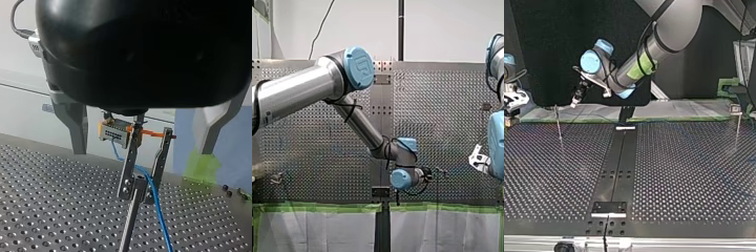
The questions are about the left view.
Camera-to-forked clip at (x=128, y=173) range in m? No need to be exact. -> 0.25 metres
Looking at this photo, what's the depth of point (x=127, y=241) in m? No need to be exact. -> 0.27 metres
Seen from the camera, which is farther off, point (x=164, y=210) or point (x=131, y=143)? -> point (x=164, y=210)
What's the depth to point (x=29, y=227) in m? No need to be exact. -> 0.37 metres
So how far away from us is point (x=241, y=179) in this picture in m? No need to be exact. -> 0.86 metres
What is the distance between point (x=18, y=169) and the forked clip at (x=128, y=173), measured point to point in m? No need to be exact. -> 0.32 metres
